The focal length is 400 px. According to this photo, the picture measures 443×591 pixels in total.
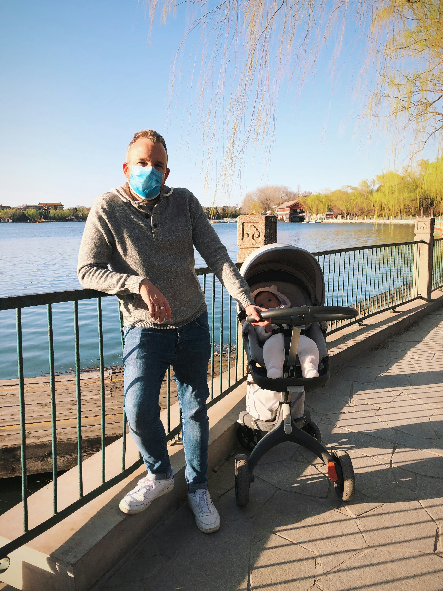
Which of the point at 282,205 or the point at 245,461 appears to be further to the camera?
the point at 282,205

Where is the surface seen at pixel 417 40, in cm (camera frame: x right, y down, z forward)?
(179, -234, 368)

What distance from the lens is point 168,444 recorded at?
2.70m

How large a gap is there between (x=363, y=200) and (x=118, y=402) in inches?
204

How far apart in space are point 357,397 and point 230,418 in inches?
58.8

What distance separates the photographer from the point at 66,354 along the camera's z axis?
13.4m

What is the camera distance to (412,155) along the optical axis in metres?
4.45

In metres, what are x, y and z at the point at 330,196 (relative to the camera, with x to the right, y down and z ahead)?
(21.20, -19.33, 78.50)

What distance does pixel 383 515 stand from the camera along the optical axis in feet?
7.42

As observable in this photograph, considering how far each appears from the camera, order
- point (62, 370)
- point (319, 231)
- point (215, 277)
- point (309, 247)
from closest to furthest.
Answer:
1. point (215, 277)
2. point (62, 370)
3. point (309, 247)
4. point (319, 231)

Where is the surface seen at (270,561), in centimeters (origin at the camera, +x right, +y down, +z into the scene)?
(24, 129, 195)

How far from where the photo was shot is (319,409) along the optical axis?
3.62 m

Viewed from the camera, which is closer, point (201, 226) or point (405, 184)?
point (201, 226)

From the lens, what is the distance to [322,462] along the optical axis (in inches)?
110

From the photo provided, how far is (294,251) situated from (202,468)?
5.16 feet

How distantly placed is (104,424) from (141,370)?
475mm

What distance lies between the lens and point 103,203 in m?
1.85

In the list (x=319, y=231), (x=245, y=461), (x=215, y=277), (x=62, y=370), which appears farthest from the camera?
(x=319, y=231)

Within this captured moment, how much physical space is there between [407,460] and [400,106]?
128 inches

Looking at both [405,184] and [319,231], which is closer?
[405,184]

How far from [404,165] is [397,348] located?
235cm

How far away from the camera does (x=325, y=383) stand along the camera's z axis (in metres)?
2.48

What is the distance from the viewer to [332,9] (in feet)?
9.42
